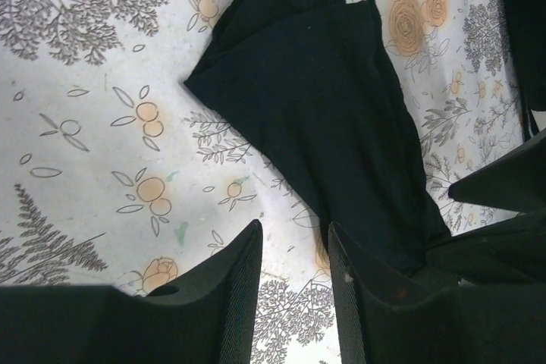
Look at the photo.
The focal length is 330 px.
If this photo were flipped top-to-bottom, on which side of centre would the flowery table cover at column 126, row 183 be: left or right?
left

Would a gripper starting at the left edge of the image have less or more risk of hitting the flowery table cover at column 126, row 183 than one at the right edge?
more

